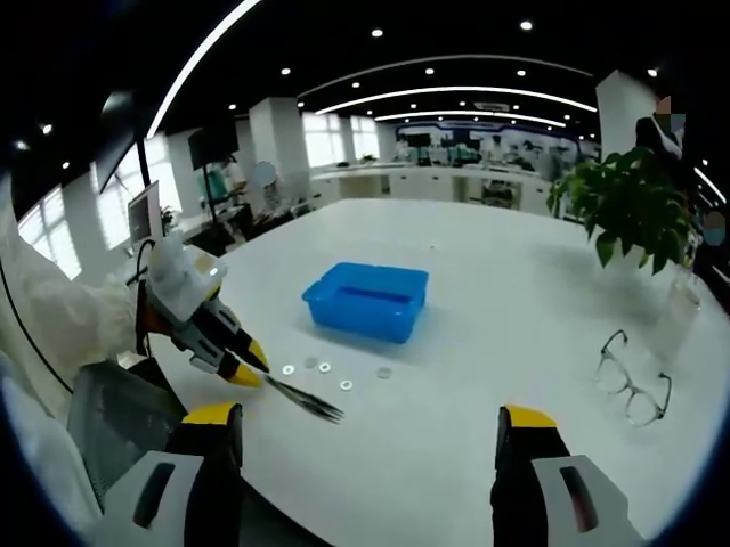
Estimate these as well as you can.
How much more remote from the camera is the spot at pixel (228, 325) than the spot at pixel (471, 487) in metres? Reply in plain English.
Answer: The spot at pixel (228, 325) is 0.10 m farther back.
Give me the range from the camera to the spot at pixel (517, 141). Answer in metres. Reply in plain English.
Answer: It's roughly 3.72 m from the lens.
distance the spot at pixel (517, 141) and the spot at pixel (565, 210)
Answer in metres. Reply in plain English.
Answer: Around 3.39 m.
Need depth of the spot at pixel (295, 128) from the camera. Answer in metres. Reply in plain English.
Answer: The camera is 3.58 m from the spot at pixel (295, 128).
